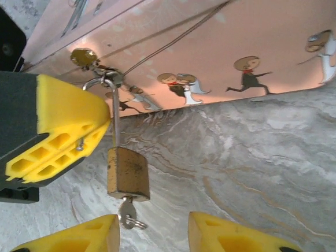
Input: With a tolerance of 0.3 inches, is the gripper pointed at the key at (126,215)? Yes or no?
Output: no
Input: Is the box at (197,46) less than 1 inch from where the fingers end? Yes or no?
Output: no
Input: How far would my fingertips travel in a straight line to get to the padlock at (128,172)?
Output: about 1.4 inches
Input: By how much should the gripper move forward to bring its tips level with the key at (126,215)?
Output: about 0.7 inches
